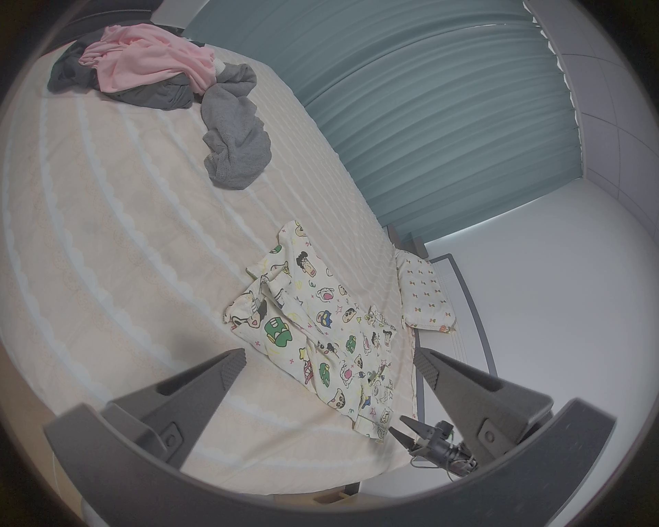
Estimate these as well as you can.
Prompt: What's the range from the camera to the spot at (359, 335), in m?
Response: Around 0.479 m.

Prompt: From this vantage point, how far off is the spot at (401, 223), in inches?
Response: 67.0 in or so.

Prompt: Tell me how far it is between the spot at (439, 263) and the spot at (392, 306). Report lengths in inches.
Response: That's roughly 34.9 in.

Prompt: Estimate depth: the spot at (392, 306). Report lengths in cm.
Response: Roughly 87.2 cm from the viewpoint.

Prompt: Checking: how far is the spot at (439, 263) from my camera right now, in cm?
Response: 143.0 cm, roughly.

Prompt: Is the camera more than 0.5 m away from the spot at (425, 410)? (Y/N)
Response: Y

